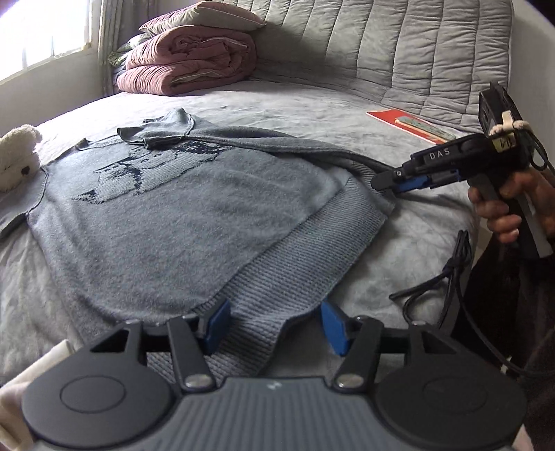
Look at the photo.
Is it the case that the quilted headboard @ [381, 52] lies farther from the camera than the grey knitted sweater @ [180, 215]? Yes
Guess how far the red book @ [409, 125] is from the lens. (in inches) 22.4 inches
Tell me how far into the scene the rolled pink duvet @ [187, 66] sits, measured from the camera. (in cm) 82.2 centimetres
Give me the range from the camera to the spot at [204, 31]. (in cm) 79.8 centimetres
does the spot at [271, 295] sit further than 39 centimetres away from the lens No
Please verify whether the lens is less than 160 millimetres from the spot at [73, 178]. No
